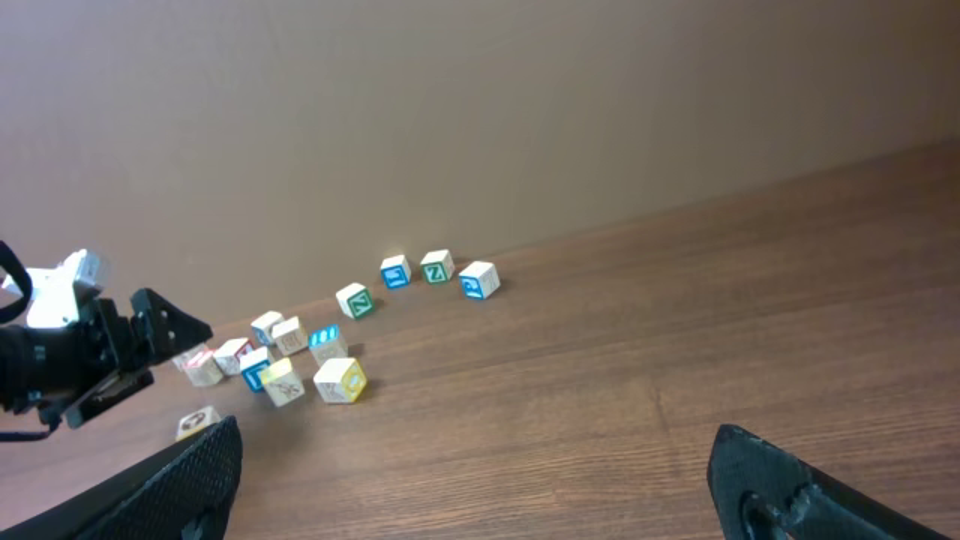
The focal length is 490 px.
To pick up the white cube at (281, 381), how wide is it across? Use centimeters.
about 3.4 centimetres
At what distance from the camera does the white cube at (281, 381) appear? Use centimeters.
about 46.0 centimetres
camera to the blue-marked cube at (395, 269) distance pls
Use centimeters.
about 62.0 centimetres
